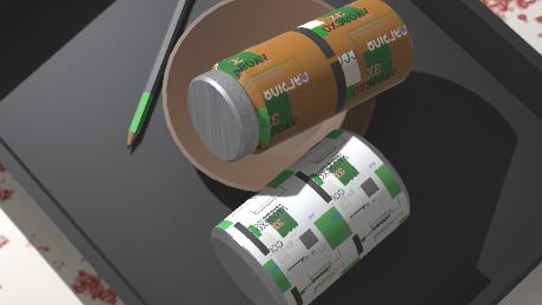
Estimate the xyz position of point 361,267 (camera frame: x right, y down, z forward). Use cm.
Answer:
(6.1, 7.8, 78.4)

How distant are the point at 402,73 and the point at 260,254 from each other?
16.1 cm

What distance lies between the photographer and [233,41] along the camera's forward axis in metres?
0.831

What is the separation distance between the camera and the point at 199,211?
2.643 feet

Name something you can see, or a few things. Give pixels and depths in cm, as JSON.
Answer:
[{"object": "jar", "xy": [299, 79], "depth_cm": 70.3}]

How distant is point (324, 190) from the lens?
2.308 ft

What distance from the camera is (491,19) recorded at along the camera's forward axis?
750 mm

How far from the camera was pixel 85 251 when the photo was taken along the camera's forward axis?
0.730m

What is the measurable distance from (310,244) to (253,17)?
20.6cm

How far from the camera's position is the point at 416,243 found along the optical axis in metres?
0.786

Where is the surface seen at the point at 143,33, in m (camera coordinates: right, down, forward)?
(-0.094, -0.088, 0.848)

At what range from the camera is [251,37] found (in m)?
0.832

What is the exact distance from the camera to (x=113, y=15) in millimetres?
854
